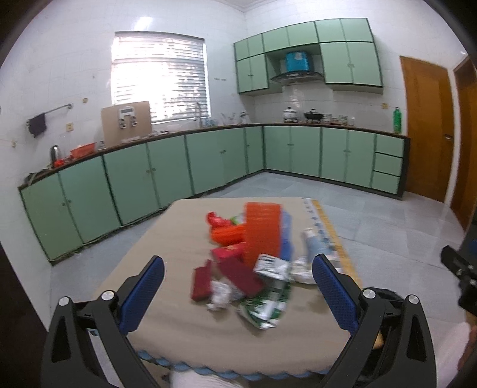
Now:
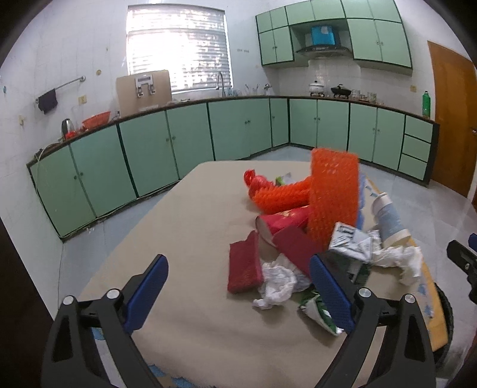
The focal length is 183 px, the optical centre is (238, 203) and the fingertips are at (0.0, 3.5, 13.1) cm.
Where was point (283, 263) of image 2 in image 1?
[224, 281]
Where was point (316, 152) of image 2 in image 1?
[248, 206]
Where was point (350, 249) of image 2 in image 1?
[270, 272]
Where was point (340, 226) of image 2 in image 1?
[263, 256]
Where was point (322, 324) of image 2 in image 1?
[251, 321]
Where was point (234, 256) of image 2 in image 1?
[196, 277]
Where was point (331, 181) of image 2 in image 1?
[258, 225]
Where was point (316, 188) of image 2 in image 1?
[248, 231]
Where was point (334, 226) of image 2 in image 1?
[258, 256]
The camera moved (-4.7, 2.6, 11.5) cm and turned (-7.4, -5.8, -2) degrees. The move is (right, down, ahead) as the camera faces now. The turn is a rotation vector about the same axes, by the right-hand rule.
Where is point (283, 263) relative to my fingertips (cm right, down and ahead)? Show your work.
Match in image 1: (224, 281)
Lens distortion: too large to triangulate
Estimated depth ≈ 19.5 cm
Right of the camera ≈ 5.1 cm
Down from the camera ≈ 6.8 cm
From the fingertips = (right, down, depth) − fingertips = (5.1, 6.8, 19.5) − (0.0, 3.5, 13.1) = (5.1, 3.3, 6.4) cm
Would closing now pinch that exact spot? no
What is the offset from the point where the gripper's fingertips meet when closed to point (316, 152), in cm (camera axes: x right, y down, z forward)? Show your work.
Match in image 1: (248, 206)
Lens distortion: too large to triangulate
Estimated depth ≈ 20.7 cm
Right of the camera ≈ 9.7 cm
Down from the camera ≈ -6.2 cm
From the fingertips = (right, down, depth) − fingertips = (9.7, -6.2, 20.7) − (0.0, 3.5, 13.1) = (9.7, -9.7, 7.6) cm
Would closing now pinch that exact spot? no
